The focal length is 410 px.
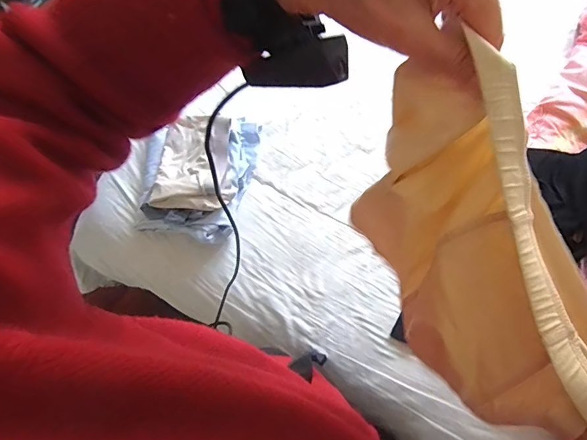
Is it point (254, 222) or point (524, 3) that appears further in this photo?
point (524, 3)

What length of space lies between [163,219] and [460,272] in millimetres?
724

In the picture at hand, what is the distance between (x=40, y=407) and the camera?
0.187 metres

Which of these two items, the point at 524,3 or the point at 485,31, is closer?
the point at 485,31

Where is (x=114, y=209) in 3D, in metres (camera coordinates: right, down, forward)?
(-0.389, -0.023, 0.974)

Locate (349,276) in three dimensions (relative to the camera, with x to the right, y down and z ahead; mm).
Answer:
(119, 117, 831)

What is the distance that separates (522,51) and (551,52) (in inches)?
2.79

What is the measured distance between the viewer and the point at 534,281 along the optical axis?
0.637 ft

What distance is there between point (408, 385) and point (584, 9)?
1023 mm

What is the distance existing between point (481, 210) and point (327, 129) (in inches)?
29.01

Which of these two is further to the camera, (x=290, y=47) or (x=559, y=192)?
(x=559, y=192)

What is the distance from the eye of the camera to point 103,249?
1.115 meters

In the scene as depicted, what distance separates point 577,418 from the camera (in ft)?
0.628

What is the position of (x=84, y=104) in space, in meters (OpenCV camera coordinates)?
(-0.139, -0.079, 0.299)

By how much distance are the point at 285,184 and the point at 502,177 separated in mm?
733

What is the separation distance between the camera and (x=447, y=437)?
714 millimetres

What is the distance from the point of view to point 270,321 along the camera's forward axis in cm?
83.8

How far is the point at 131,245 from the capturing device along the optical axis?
44.81 inches

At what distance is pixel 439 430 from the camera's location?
71.9cm

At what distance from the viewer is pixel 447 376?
10.58 inches

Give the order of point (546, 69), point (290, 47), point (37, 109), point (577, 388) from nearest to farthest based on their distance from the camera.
point (577, 388) → point (290, 47) → point (37, 109) → point (546, 69)

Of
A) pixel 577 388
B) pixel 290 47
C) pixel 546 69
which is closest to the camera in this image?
pixel 577 388

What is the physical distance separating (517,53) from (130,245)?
1106 millimetres
